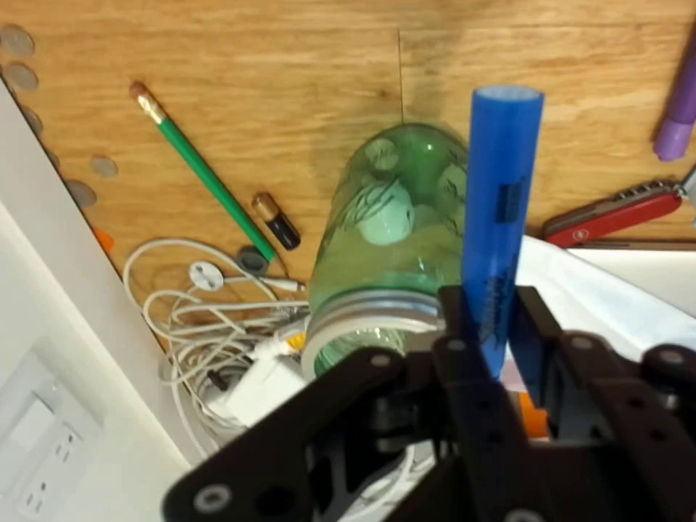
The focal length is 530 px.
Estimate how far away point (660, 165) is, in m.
0.343
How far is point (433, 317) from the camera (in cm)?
22.3
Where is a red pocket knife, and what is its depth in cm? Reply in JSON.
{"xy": [651, 200], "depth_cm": 34.4}
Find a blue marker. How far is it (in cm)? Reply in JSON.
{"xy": [506, 104], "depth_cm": 12.7}
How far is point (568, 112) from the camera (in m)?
0.323
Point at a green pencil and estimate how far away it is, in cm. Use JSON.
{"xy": [142, 96], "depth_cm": 33.6}
